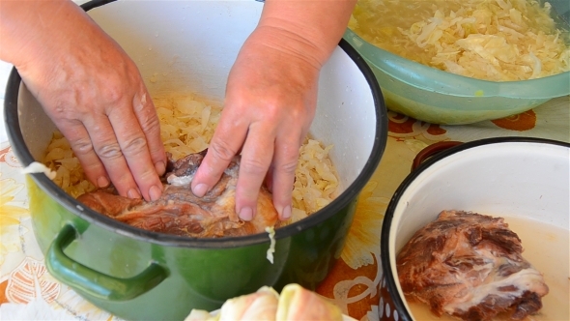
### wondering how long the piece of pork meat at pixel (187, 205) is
roughly 19.4 cm

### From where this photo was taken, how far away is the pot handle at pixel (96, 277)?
roughly 66.7 cm

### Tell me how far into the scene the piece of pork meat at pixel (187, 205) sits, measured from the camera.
roughly 79.0 cm

